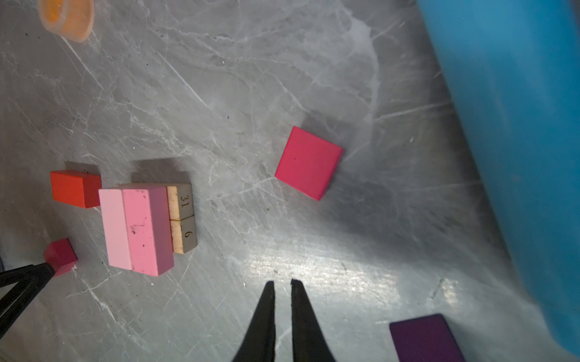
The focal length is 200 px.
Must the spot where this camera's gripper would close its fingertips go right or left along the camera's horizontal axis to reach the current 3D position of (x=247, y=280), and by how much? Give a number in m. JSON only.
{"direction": "left", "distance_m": 0.026}

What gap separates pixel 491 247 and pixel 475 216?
16 millimetres

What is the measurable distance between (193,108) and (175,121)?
0.068 ft

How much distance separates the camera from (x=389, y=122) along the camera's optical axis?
4.29 inches

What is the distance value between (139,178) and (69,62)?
0.14 meters

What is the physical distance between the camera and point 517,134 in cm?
6.9

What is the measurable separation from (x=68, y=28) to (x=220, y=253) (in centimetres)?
23.3

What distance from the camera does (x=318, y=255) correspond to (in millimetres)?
131

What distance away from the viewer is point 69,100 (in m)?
0.22

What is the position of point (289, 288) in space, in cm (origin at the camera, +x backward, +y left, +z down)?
(-14.1, -0.4, 7.4)

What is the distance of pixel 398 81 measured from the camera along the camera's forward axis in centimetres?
10.6

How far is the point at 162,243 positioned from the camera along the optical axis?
151 millimetres

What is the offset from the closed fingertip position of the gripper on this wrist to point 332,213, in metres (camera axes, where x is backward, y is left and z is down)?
(-0.031, -0.031, -0.028)

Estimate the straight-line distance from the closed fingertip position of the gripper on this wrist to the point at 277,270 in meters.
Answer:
0.05

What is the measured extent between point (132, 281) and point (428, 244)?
0.26m

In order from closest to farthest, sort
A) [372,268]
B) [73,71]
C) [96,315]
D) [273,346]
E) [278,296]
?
[273,346] < [372,268] < [278,296] < [73,71] < [96,315]

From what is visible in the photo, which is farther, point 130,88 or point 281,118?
point 130,88

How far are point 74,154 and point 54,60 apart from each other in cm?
9.7

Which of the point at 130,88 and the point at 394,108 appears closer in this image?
the point at 394,108

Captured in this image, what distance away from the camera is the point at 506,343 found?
0.10 m

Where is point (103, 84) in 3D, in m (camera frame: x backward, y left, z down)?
(-0.192, 0.171, -0.081)

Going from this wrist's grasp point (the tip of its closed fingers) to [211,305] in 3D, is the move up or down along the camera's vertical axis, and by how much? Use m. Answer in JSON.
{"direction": "down", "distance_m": 0.051}

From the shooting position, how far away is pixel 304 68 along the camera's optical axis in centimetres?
12.3

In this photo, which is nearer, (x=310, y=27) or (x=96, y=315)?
(x=310, y=27)

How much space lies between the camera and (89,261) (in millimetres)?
234

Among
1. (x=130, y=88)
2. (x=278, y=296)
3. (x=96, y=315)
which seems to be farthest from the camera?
(x=96, y=315)

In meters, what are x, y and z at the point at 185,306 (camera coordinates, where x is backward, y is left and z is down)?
(-0.182, 0.088, 0.110)
